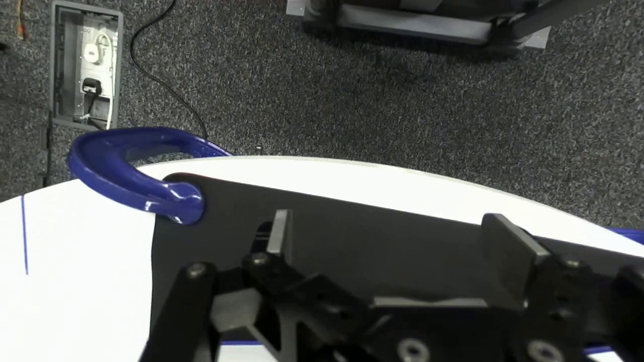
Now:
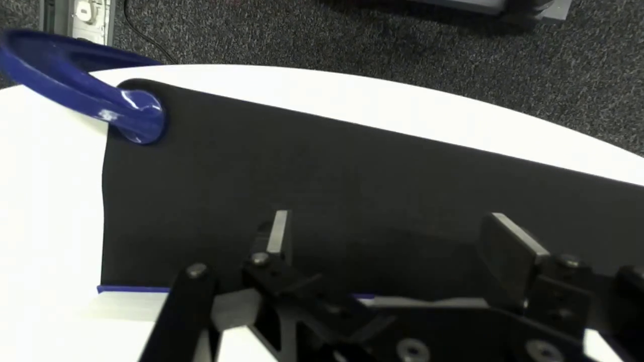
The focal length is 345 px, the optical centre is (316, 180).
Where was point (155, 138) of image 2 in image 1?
[195, 219]
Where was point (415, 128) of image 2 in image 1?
[410, 206]
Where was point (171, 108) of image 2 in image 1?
[209, 195]
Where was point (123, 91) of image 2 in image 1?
[168, 184]
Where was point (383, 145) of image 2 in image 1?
[384, 220]
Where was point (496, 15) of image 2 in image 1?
[480, 45]
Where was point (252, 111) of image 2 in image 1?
[276, 196]
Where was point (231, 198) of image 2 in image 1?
hidden
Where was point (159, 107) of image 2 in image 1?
[199, 196]
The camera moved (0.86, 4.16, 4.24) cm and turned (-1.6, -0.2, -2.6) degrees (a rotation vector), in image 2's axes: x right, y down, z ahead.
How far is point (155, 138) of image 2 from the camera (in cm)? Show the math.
Same point in image 1: (195, 219)
Lens distortion: small
With the camera's turn undone = (195, 219) rotated by (1.6, 0.2, 2.6) degrees = (195, 204)
Disparity in y = 204 − 138 = 66 px
Pixels from centre = 204 − 180 = 24 px
Depth = (focal length × move down − pixels from centre × move ahead) / disparity = (345 × 4.16 − 24 × 4.24) / 66 = (1435.2 − 101.76) / 66 = 1333.44 / 66 = 20.2 cm
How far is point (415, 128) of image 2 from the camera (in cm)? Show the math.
Same point in image 1: (410, 206)
Lens distortion: small
With the camera's turn undone = (410, 206) rotated by (1.6, 0.2, 2.6) degrees = (410, 201)
Disparity in y = 201 − 128 = 73 px
Pixels from centre = 201 − 180 = 21 px
Depth = (focal length × move down − pixels from centre × move ahead) / disparity = (345 × 4.16 − 21 × 4.24) / 73 = (1435.2 − 89.04) / 73 = 1346.16 / 73 = 18.4 cm
